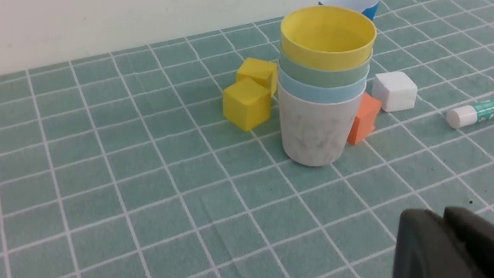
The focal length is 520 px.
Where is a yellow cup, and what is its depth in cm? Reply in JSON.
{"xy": [324, 37], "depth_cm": 45.9}
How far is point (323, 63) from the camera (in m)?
0.397
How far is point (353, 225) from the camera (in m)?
0.435
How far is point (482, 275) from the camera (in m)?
0.085
